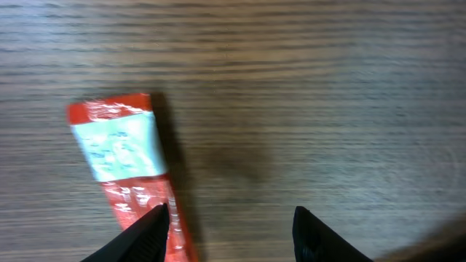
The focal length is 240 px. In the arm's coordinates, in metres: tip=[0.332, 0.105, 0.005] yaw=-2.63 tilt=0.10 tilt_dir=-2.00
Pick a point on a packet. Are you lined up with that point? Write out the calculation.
Packet: pixel (112, 122)
Where the gripper would land: (227, 191)
Error right in the image ≈ -0.041 m
Error up in the image ≈ 0.039 m
Image right, in the arm's axes = (cos(yaw), sin(yaw)) = (cos(-2.63), sin(-2.63)) = (-0.872, -0.490)
Image up, in the arm's axes = (-sin(yaw), cos(yaw)) = (0.490, -0.872)
Move = error right × image right + error up × image up = -0.041 × (-0.872, -0.490) + 0.039 × (0.490, -0.872) = (0.055, -0.014) m
Goal = tip + move = (0.332, 0.105) + (0.055, -0.014) = (0.387, 0.091) m
Length of the move = √(0.055² + (-0.014)²) = 0.057 m
Lined up (within 0.02 m)? 0.057 ≥ 0.02, so no
